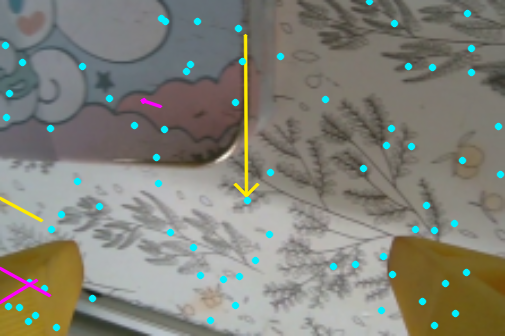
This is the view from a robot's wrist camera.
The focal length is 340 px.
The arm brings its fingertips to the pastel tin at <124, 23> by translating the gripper 1.1 inches to the left, 2.3 inches up and 0.8 inches forward.
